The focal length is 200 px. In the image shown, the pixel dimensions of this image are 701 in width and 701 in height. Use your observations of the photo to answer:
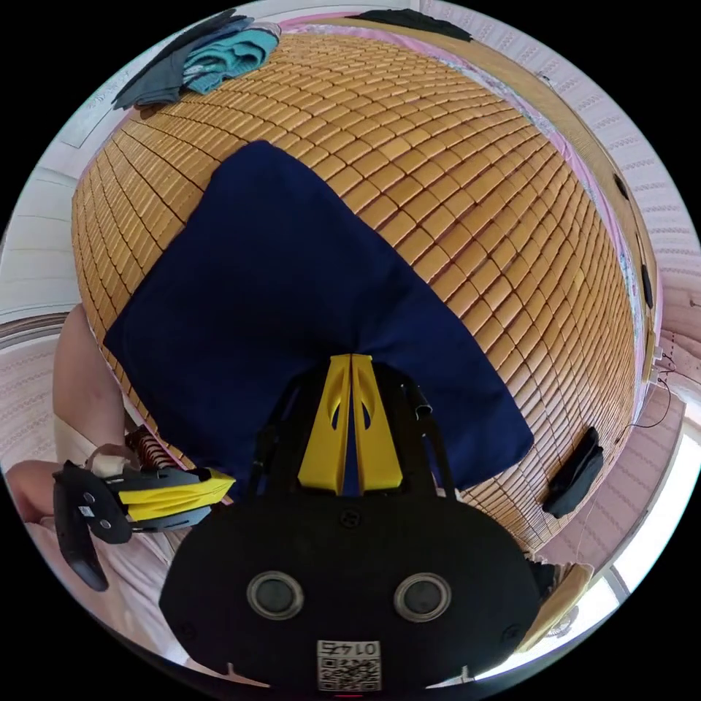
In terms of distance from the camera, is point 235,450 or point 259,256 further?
point 235,450

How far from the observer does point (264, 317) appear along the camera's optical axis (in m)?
0.145

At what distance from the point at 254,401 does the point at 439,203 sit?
9.10 inches

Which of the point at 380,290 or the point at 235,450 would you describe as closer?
the point at 380,290

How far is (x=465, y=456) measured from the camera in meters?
0.185

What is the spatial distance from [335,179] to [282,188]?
0.043 m

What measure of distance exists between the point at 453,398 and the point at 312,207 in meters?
0.195

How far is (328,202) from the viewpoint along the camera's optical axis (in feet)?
0.418

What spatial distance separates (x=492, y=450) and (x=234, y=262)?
0.311 metres

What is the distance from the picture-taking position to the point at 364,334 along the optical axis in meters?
0.149

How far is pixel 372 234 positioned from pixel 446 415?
16.4cm

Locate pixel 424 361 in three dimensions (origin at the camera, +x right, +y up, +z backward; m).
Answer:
(0.058, -0.002, -0.158)

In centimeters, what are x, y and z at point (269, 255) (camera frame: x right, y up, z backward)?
(-6.1, 7.6, -13.4)

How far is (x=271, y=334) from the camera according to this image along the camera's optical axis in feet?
0.485

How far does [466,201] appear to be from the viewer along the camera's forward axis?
5.19 inches

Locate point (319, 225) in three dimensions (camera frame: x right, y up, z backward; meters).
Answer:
(-0.024, 0.097, -0.130)

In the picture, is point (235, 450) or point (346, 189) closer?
point (346, 189)

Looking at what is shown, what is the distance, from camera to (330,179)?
0.421ft

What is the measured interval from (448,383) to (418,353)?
0.042 m

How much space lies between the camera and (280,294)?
141mm

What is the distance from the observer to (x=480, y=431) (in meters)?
0.176
